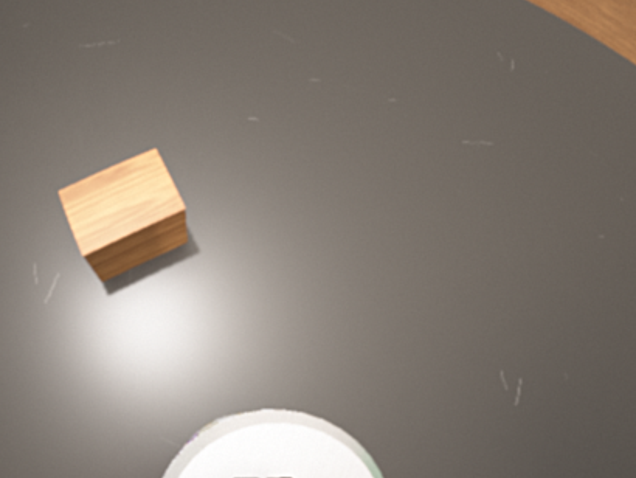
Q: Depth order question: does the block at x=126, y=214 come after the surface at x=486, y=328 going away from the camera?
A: No.
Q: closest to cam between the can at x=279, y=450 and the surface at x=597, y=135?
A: can at x=279, y=450
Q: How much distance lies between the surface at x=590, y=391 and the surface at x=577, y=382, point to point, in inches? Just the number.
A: 0.6
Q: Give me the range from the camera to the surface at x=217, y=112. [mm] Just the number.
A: 291
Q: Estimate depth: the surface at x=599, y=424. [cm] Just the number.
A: 27.4
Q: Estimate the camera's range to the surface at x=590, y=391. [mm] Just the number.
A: 282
